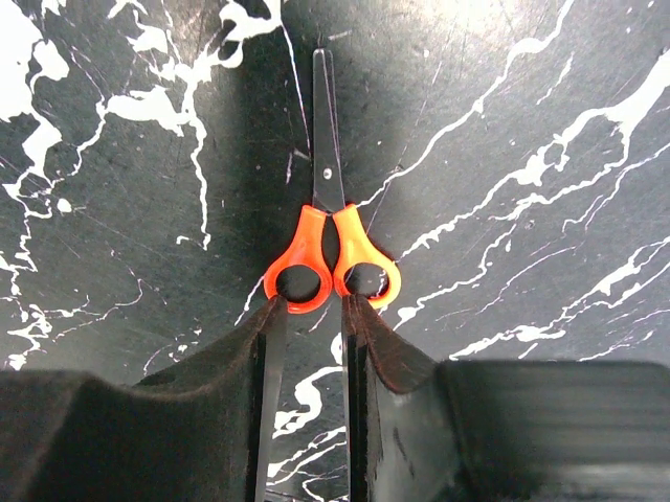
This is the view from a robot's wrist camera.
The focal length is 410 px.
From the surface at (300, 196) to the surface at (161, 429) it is 88 millimetres.
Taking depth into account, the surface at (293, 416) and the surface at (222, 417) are 159 millimetres apart.
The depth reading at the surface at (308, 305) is 153 millimetres.
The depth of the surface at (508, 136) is 116 millimetres.
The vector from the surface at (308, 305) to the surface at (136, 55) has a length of 95 millimetres.
